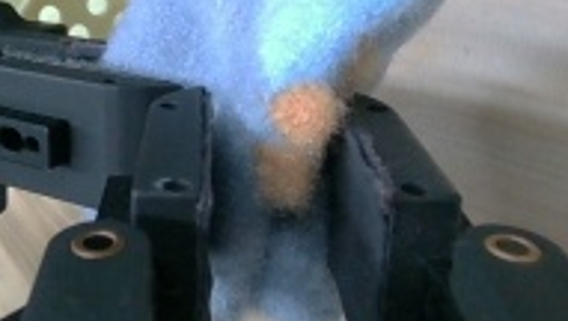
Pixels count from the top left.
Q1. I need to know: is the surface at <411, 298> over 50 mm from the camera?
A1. yes

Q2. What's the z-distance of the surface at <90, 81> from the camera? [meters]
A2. 0.113 m

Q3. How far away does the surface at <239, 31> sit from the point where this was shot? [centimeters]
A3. 9.7 cm

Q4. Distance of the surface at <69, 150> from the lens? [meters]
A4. 0.117 m

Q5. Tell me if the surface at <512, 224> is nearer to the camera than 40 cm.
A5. yes

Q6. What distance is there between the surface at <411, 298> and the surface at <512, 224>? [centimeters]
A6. 11.9 cm

